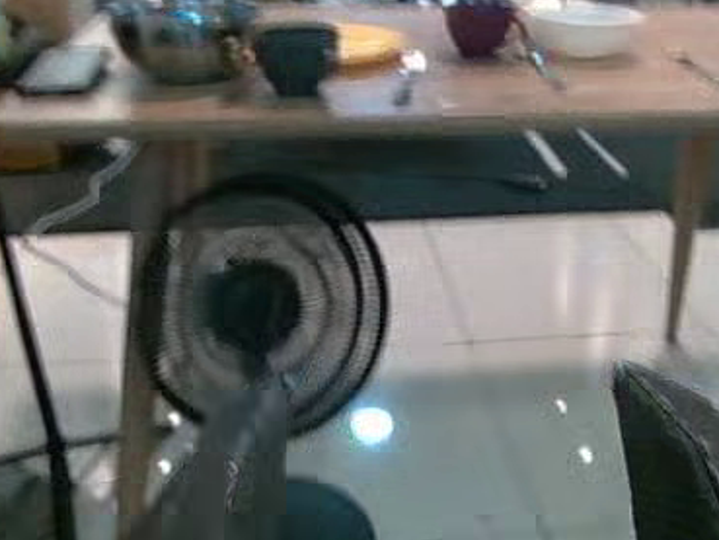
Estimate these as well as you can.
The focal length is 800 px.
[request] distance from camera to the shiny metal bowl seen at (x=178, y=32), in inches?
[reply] Depth: 32.8 inches.
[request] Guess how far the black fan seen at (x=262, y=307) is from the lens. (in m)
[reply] Around 0.932 metres.
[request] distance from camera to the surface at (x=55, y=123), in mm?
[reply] The surface at (x=55, y=123) sits about 759 millimetres away.
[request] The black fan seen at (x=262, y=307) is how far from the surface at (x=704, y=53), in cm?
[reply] About 62.5 centimetres apart.
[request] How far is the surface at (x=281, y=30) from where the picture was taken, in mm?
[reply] It's roughly 811 millimetres from the lens.
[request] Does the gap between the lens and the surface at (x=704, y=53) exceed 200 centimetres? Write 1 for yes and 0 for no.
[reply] 0
